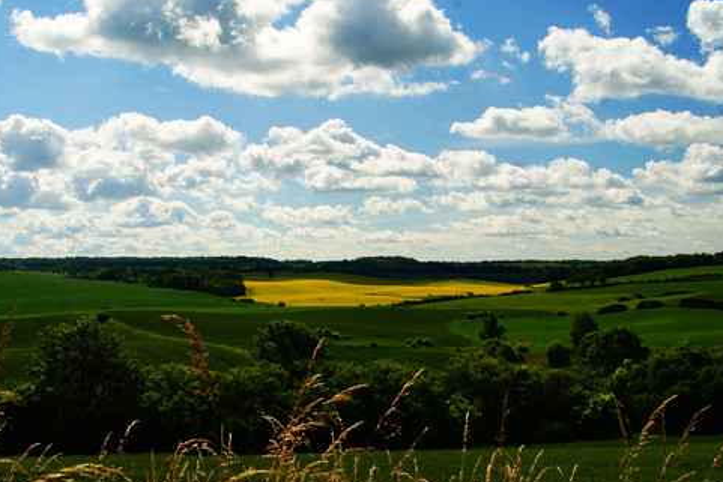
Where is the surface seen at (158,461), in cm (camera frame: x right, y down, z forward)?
(-774, 846, 2333)

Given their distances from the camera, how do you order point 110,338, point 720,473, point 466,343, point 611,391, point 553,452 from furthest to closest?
point 466,343
point 611,391
point 110,338
point 553,452
point 720,473

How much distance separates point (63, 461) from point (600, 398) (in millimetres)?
29474

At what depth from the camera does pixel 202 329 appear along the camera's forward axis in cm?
7019

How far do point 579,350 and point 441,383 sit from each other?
97.1 ft

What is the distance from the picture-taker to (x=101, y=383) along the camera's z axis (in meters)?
33.0

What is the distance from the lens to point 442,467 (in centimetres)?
2386

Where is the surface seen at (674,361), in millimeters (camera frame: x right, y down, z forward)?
(19839, 7791, 41702)

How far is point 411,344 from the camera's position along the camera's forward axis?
229 ft

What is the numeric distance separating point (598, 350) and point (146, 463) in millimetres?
45615

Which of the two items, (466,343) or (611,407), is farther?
(466,343)

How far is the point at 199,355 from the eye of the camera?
295cm

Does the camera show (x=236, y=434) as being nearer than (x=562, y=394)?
Yes

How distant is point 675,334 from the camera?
71631 millimetres

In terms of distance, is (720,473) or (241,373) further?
(241,373)

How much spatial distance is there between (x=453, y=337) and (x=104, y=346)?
1967 inches

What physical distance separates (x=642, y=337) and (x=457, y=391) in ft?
135

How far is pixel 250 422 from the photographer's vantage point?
105 feet

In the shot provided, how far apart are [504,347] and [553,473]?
129 feet

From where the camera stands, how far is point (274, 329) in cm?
4660

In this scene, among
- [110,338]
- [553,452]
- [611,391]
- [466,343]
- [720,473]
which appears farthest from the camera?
[466,343]

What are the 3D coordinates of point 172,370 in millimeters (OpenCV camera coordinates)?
(-11002, 7553, 35847)

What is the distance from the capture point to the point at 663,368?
41467 mm
